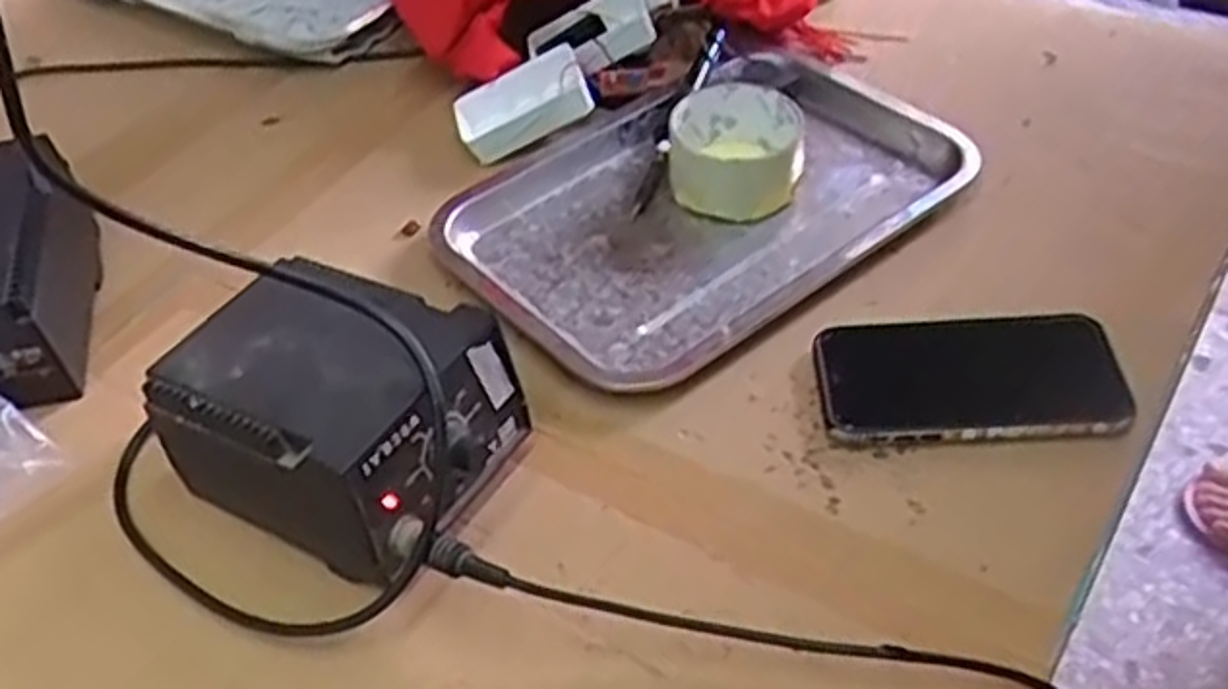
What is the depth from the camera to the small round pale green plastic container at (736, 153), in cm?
73.6
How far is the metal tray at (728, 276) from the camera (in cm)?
73.5
